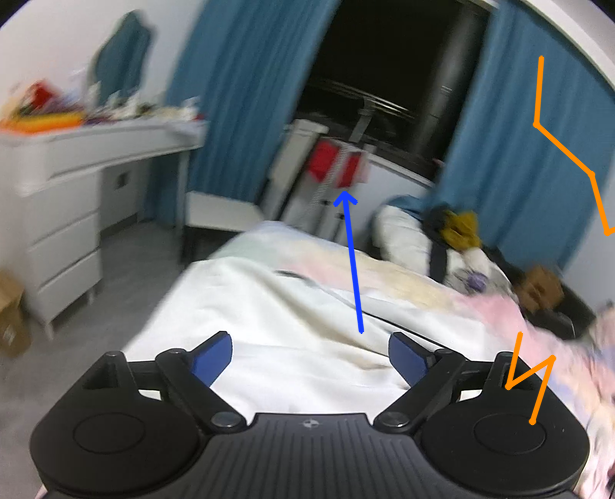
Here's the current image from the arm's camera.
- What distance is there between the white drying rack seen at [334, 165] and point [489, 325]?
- 1.13 m
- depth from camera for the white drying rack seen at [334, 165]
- 1.49 m
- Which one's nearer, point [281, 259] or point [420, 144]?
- Point [281, 259]
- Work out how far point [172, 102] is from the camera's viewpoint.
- 1.58 m
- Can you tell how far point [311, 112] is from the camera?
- 1.77 m
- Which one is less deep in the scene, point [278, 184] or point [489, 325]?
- Point [489, 325]
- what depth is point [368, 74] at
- 1.62 m
